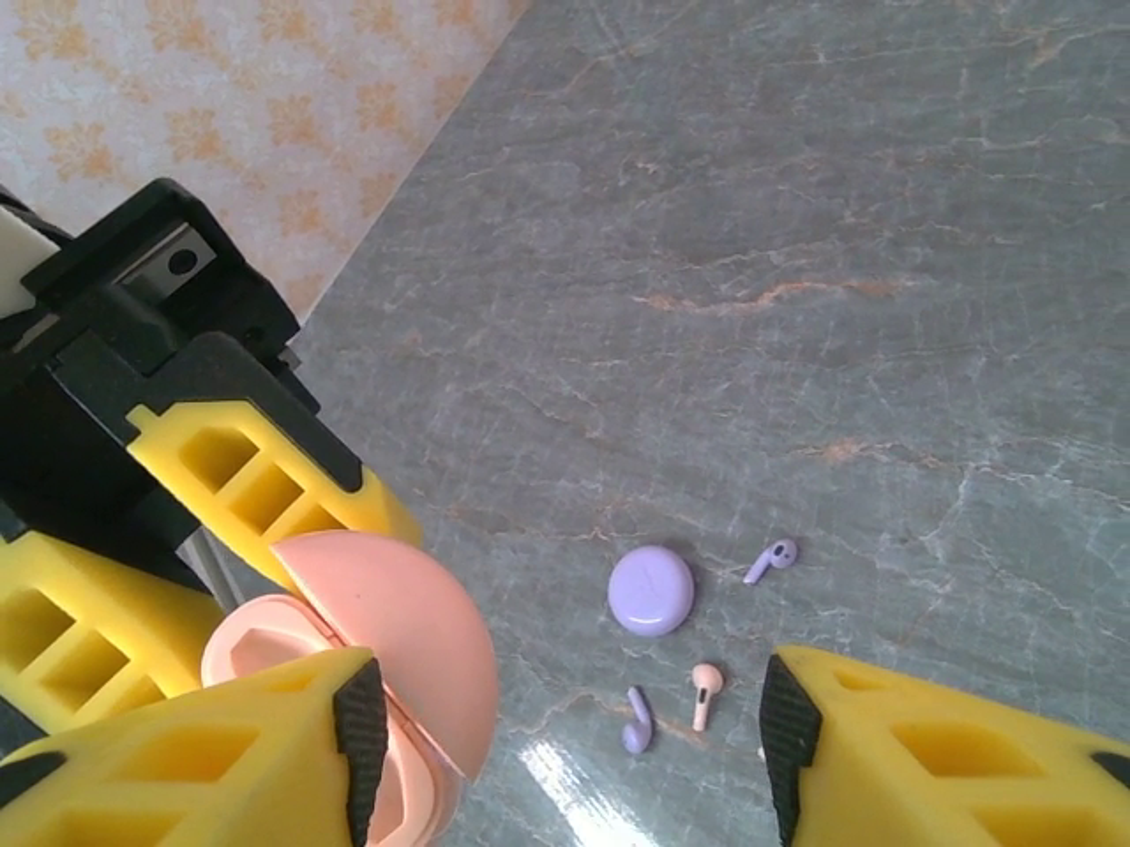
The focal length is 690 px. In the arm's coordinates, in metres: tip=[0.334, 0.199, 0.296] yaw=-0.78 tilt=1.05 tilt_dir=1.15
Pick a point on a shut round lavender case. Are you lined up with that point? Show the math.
Shut round lavender case: pixel (650, 590)
Spot straight below the gripper: (902, 749)
Error right in the image ≈ -0.108 m
Error up in the image ≈ 0.081 m
Image right, in the arm's axes = (cos(yaw), sin(yaw)) = (cos(-0.78), sin(-0.78)) = (0.711, -0.703)
Image up, in the arm's axes = (-sin(yaw), cos(yaw)) = (0.703, 0.711)
Move = error right * image right + error up * image up = -0.108 * (0.711, -0.703) + 0.081 * (0.703, 0.711) = (-0.020, 0.134) m
Goal = tip + move = (0.334, 0.199) + (-0.020, 0.134) = (0.314, 0.333) m
Distance to move = sqrt((-0.020)^2 + 0.134^2) = 0.135 m
Lined up (within 0.02 m)? 0.135 >= 0.02, so no
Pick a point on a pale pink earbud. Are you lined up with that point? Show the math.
Pale pink earbud: pixel (707, 692)
Spot straight below the gripper: (902, 749)
Error right in the image ≈ -0.084 m
Error up in the image ≈ 0.028 m
Image right, in the arm's axes = (cos(yaw), sin(yaw)) = (cos(-0.78), sin(-0.78)) = (0.711, -0.703)
Image up, in the arm's axes = (-sin(yaw), cos(yaw)) = (0.703, 0.711)
Move = error right * image right + error up * image up = -0.084 * (0.711, -0.703) + 0.028 * (0.703, 0.711) = (-0.040, 0.079) m
Goal = tip + move = (0.334, 0.199) + (-0.040, 0.079) = (0.294, 0.278) m
Distance to move = sqrt((-0.040)^2 + 0.079^2) = 0.089 m
Lined up (within 0.02 m)? 0.089 >= 0.02, so no
